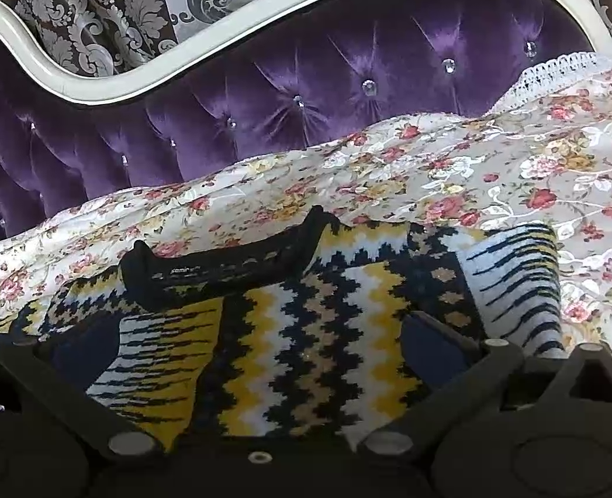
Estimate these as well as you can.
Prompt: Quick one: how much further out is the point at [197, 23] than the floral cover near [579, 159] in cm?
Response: 23

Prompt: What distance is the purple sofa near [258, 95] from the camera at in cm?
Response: 49

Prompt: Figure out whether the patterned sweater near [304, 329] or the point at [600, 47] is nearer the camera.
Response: patterned sweater near [304, 329]

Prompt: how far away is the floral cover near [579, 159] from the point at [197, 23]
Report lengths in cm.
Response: 47

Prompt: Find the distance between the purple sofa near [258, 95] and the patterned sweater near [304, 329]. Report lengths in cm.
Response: 35

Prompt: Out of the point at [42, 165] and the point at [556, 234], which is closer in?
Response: point at [556, 234]

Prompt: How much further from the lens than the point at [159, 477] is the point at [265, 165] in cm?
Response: 42

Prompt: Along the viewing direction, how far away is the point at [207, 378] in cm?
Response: 22

